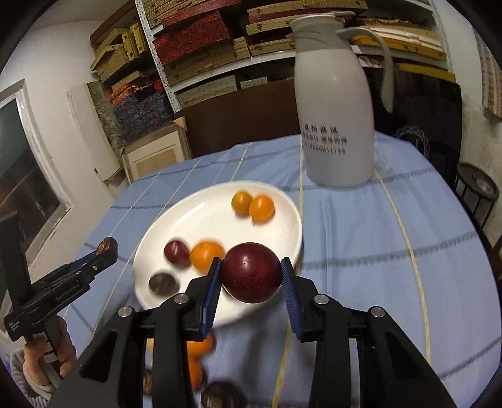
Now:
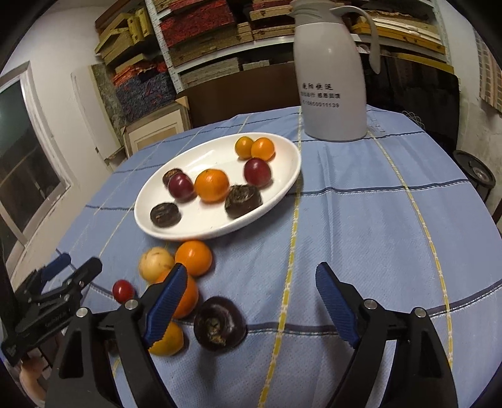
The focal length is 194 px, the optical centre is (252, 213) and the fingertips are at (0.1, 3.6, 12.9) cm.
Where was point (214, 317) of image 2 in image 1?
[218, 397]
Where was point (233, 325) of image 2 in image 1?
[234, 404]
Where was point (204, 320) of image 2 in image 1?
[209, 397]
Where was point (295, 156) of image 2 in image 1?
[296, 223]
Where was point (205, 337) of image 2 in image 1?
out of view
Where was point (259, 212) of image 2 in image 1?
[256, 307]
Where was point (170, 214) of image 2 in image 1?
[169, 288]
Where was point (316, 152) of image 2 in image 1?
[318, 204]
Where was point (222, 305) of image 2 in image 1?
[225, 390]
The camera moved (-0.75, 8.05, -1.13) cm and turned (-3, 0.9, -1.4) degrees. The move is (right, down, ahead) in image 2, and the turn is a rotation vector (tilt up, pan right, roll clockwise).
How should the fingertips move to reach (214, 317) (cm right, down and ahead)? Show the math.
In image 1: (218, 397)
Lens distortion: too large to triangulate
Estimated depth ≈ 13.2 cm
Right of the camera ≈ -2.9 cm
Down from the camera ≈ 8.0 cm
Offset = (right, down, depth) - fingertips = (-2.9, 8.0, 13.2) - (0.1, 3.6, 12.9) = (-3.0, 4.4, 0.3) cm
Would the fingertips close on that exact spot? no
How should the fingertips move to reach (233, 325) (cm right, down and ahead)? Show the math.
In image 1: (234, 404)
Lens distortion: too large to triangulate
Estimated depth ≈ 12.7 cm
Right of the camera ≈ -1.4 cm
Down from the camera ≈ 8.3 cm
Offset = (right, down, depth) - fingertips = (-1.4, 8.3, 12.7) - (0.1, 3.6, 12.9) = (-1.5, 4.7, -0.2) cm
Would the fingertips close on that exact spot? no
